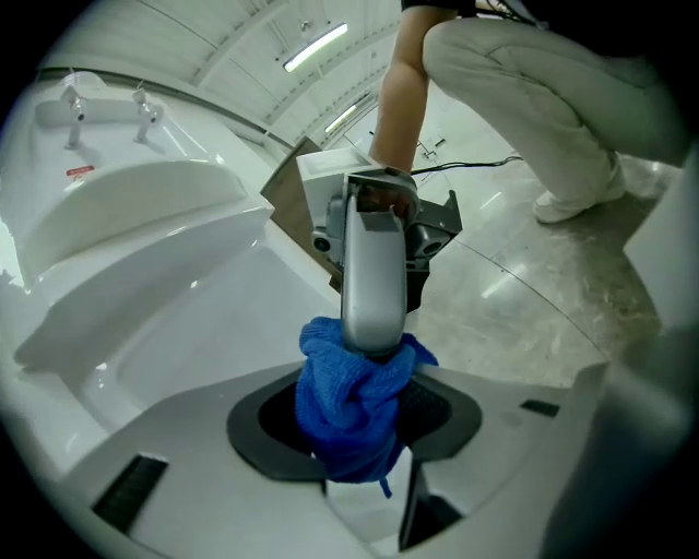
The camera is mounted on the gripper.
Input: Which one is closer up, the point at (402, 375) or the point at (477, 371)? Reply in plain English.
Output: In the depth comparison of the point at (402, 375) and the point at (477, 371), the closer one is the point at (402, 375).
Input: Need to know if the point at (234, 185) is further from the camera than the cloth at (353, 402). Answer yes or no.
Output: yes
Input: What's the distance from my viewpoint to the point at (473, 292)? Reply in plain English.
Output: The distance from the camera to the point at (473, 292) comes out to 32cm.
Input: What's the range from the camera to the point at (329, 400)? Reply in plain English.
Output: The distance between the lens and the point at (329, 400) is 7cm.
